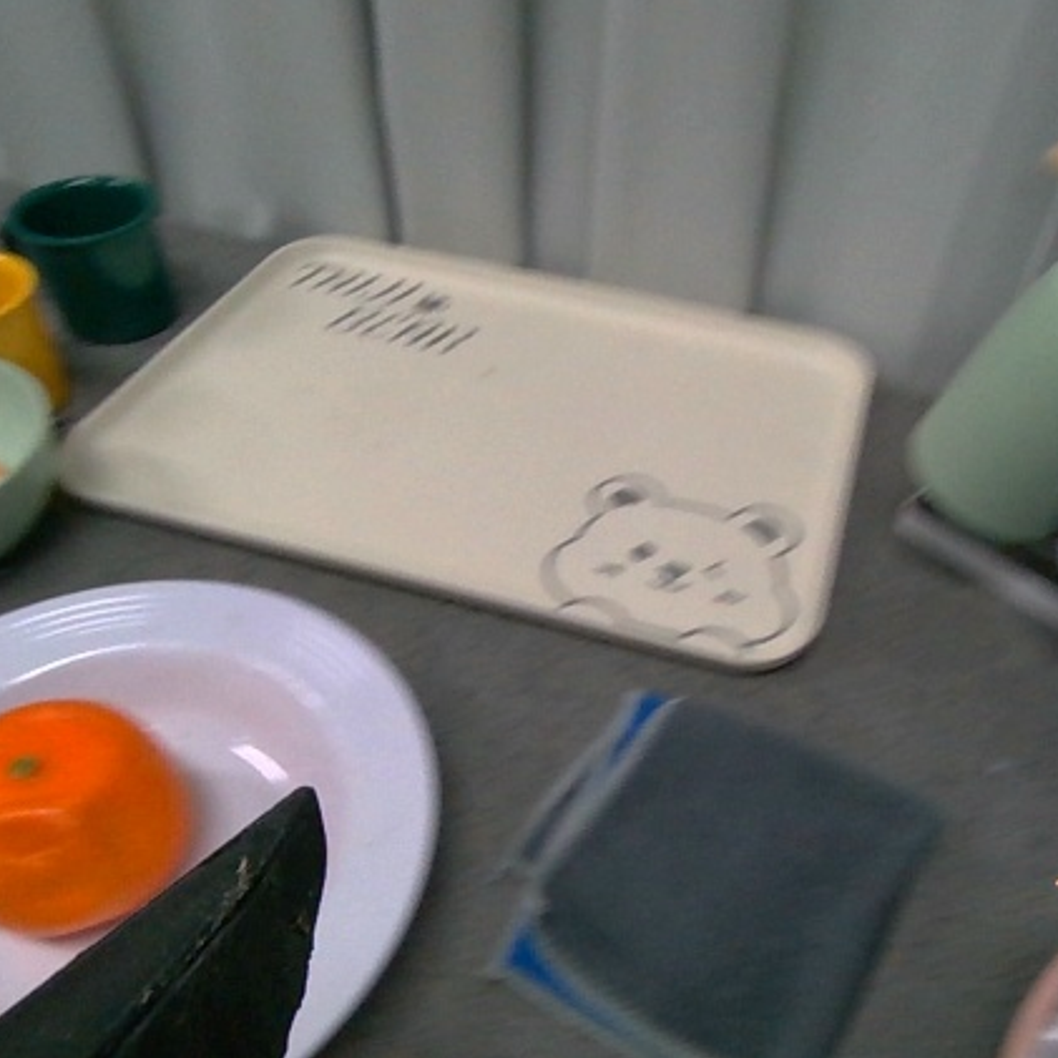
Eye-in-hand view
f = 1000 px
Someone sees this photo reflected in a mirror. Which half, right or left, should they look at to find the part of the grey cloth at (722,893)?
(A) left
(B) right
A
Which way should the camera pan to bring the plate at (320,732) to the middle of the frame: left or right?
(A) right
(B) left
B
